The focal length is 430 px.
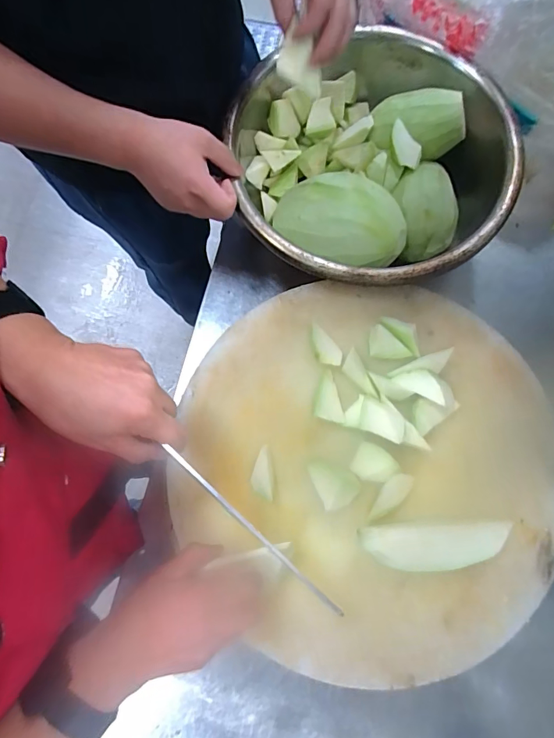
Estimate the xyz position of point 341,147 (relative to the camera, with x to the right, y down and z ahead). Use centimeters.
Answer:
(8.8, -30.4, 60.3)

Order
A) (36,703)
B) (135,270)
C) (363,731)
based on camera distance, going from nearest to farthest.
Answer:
(36,703)
(363,731)
(135,270)

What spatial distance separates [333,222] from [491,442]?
29.5 centimetres

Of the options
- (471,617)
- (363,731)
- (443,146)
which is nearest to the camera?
(471,617)

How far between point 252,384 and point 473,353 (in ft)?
0.834

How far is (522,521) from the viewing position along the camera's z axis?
1.464 ft

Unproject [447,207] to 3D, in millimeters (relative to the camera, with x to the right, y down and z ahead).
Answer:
(205, -195, 531)

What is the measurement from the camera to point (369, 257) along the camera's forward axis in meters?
0.498

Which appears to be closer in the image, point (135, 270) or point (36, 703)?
point (36, 703)

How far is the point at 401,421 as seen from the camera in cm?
44.5

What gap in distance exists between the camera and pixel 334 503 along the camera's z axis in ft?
1.467

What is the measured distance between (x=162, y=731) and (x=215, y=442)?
327 millimetres

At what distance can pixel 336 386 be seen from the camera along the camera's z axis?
478mm

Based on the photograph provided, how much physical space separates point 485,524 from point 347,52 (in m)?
0.628

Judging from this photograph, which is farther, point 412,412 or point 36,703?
point 412,412

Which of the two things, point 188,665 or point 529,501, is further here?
point 529,501

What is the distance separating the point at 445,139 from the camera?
55.5cm

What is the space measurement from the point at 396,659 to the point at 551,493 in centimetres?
22.9

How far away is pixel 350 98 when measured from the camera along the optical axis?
619 mm

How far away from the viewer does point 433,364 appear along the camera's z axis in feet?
1.515

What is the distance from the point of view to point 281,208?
55.3cm

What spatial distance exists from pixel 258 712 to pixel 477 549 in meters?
0.309

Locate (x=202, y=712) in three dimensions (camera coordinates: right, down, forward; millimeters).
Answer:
(-83, 386, 472)
